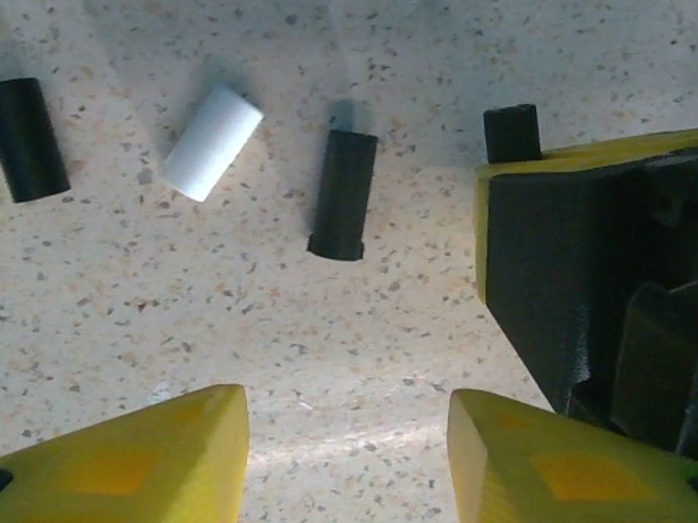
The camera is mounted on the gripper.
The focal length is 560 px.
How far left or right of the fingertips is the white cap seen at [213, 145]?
Roughly 0.037 m to the left for the white cap seen at [213, 145].
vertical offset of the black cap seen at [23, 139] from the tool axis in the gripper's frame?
Offset is 0.024 m up.
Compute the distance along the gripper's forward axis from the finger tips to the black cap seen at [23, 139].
That'd be 0.068 m.
